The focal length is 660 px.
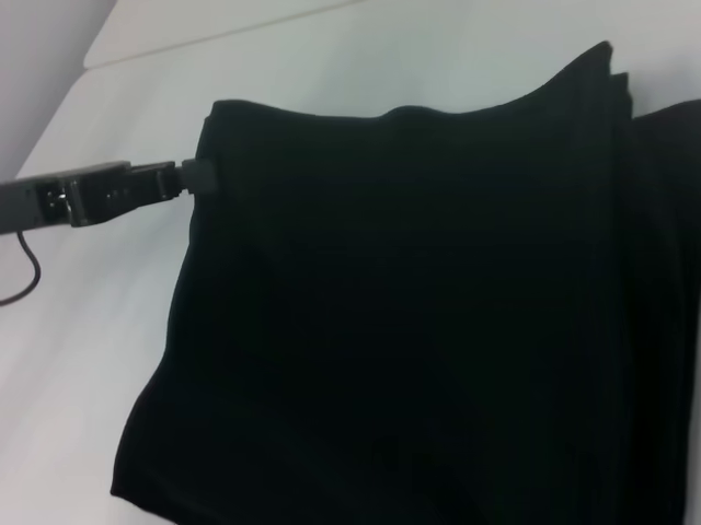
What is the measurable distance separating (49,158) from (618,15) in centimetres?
59.0

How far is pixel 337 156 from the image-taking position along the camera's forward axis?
39.0cm

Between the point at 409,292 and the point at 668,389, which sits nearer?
the point at 668,389

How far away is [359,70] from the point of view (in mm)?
441

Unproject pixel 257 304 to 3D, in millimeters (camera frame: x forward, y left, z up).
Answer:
(365, 55, -22)

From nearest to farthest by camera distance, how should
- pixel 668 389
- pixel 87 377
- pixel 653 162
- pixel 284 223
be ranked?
pixel 668 389 < pixel 653 162 < pixel 284 223 < pixel 87 377

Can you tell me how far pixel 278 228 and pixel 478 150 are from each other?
0.120 m

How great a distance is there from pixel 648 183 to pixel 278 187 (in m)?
0.202

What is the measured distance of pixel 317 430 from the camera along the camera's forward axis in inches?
12.30

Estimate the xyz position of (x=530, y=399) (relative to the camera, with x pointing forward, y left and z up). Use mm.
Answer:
(261, -68, -53)

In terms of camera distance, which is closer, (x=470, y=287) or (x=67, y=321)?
(x=470, y=287)

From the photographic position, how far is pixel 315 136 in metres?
0.400

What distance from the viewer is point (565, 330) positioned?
0.873ft

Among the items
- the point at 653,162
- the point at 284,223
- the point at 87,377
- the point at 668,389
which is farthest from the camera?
the point at 87,377

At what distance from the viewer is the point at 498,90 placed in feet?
1.164

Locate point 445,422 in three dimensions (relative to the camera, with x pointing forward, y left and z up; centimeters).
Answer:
(27.9, -3.7, -6.7)

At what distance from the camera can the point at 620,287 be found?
26.3 centimetres

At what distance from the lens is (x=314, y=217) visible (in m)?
0.375

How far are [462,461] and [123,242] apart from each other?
0.354 meters

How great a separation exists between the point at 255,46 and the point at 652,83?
34.2 centimetres

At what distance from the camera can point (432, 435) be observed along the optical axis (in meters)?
0.280

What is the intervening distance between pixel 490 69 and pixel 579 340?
17.4 cm

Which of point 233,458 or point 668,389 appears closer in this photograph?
point 668,389
